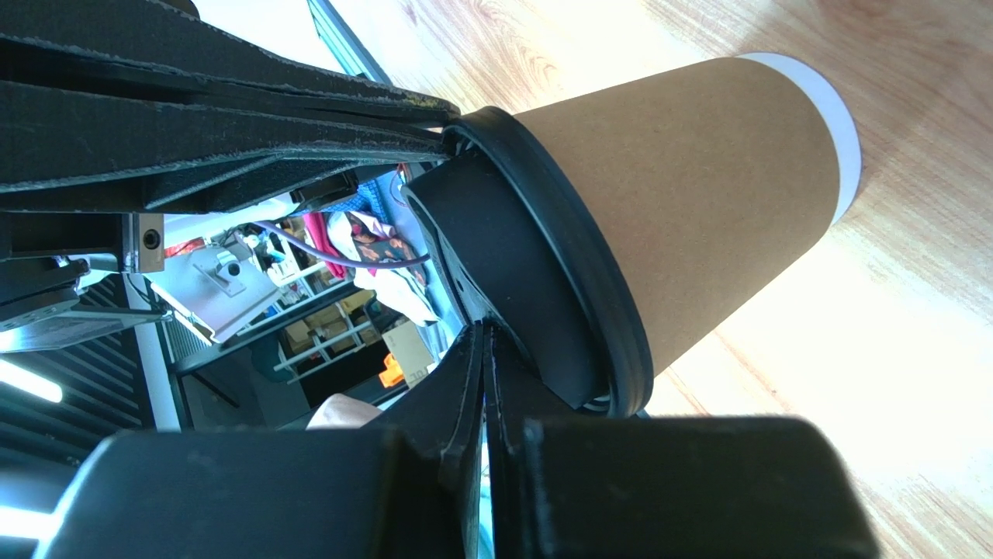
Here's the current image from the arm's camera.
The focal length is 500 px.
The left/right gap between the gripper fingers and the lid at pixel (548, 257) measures 1.3 centimetres to the right.
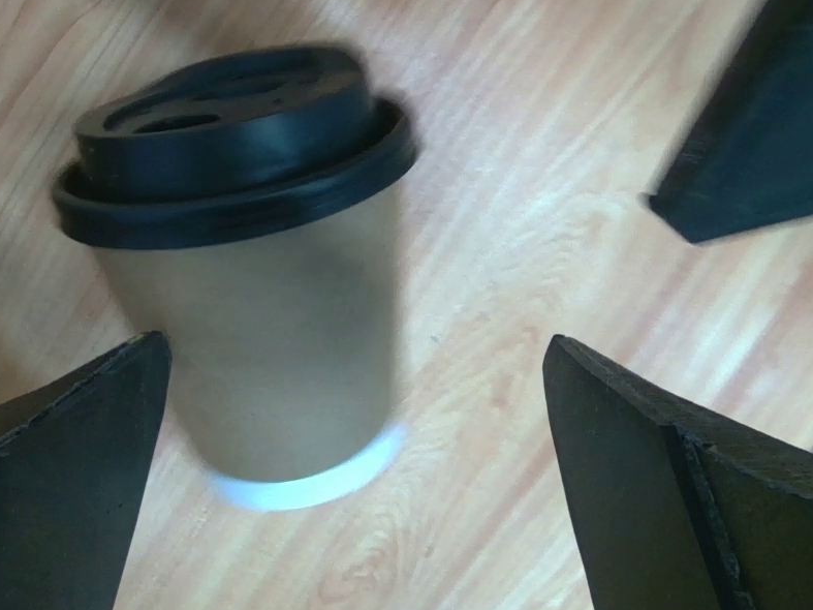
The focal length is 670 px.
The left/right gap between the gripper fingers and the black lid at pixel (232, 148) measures 2.4 centimetres to the left.
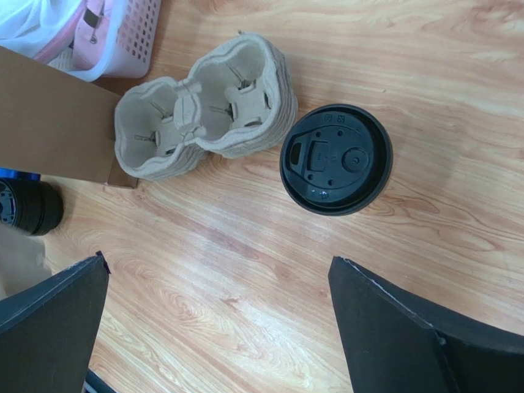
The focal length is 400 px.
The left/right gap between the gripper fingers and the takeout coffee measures 8.9 centimetres to the right.
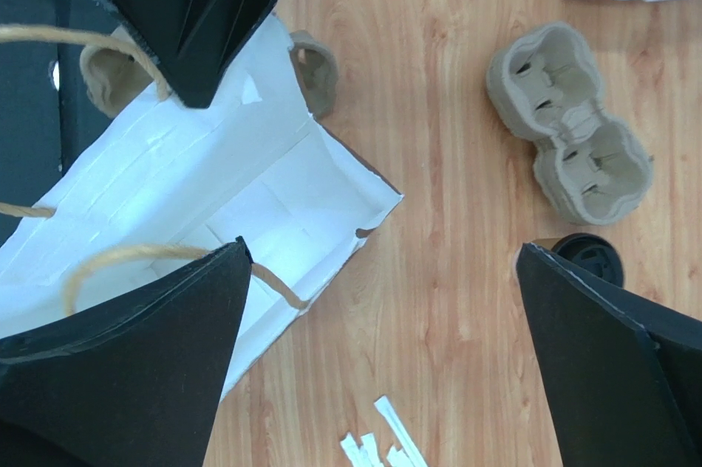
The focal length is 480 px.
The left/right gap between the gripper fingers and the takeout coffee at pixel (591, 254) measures 20.0 centimetres to the right.
